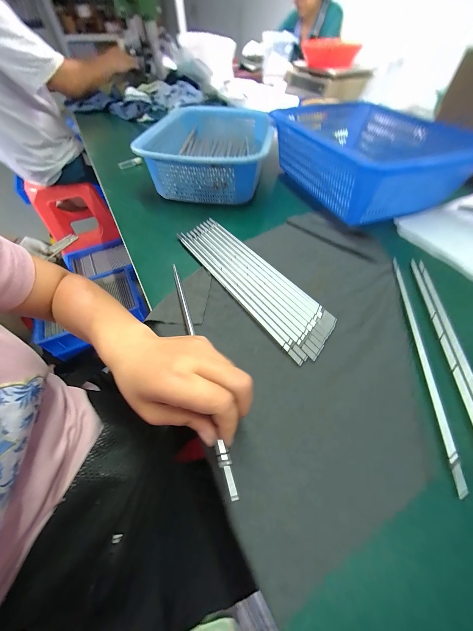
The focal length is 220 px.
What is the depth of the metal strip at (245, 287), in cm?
29.6
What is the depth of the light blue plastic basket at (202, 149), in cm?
47.8
